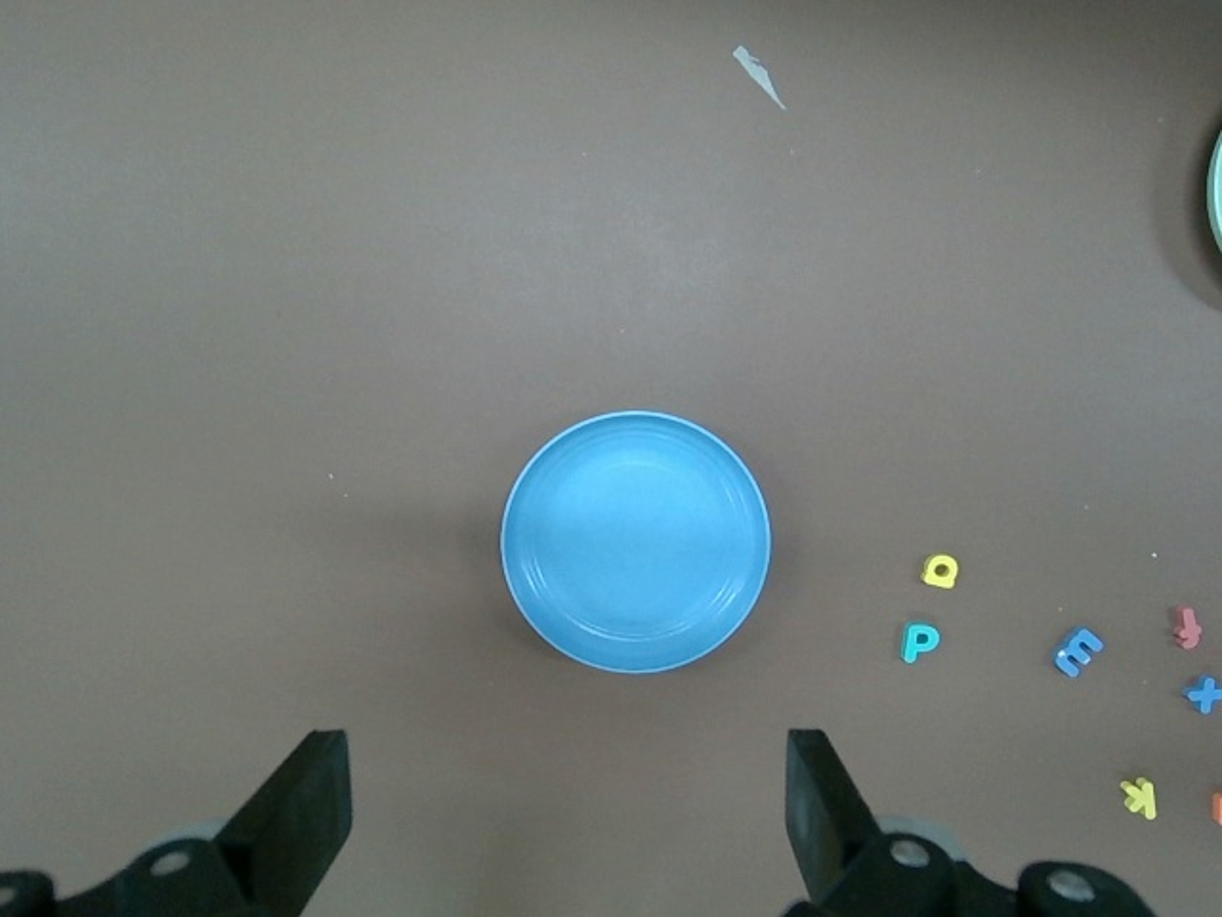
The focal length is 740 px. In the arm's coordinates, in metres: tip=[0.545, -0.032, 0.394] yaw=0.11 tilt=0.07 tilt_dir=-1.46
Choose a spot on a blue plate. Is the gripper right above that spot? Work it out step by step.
Blue plate: at (634, 541)
Going straight down, the gripper lands at: (603, 467)
Gap right in the image ≈ 0.023 m
Gap up in the image ≈ -0.057 m
Image right, in the arm's axes = (cos(yaw), sin(yaw)) = (cos(0.11), sin(0.11)) = (0.994, 0.110)
Image up, in the arm's axes = (-sin(yaw), cos(yaw)) = (-0.110, 0.994)
Move = gap right · image right + gap up · image up = 0.023 · (0.994, 0.110) + (-0.057) · (-0.110, 0.994) = (0.029, -0.054) m
New position = tip + move = (0.545, -0.032) + (0.029, -0.054) = (0.574, -0.086) m
Distance to move = √(0.029² + (-0.054)²) = 0.061 m
Lined up (within 0.02 m)? 0.061 ≥ 0.02, so no
